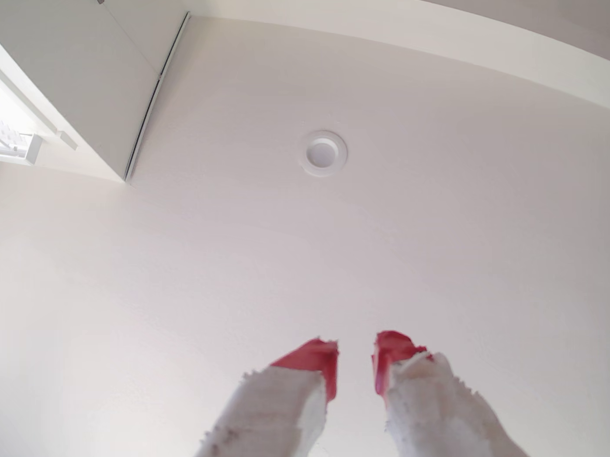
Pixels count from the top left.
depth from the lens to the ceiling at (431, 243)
About 58 cm from the camera.
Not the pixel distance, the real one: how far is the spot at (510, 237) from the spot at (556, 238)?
Somewhere around 6 cm.
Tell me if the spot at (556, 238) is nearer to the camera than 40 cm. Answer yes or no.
no
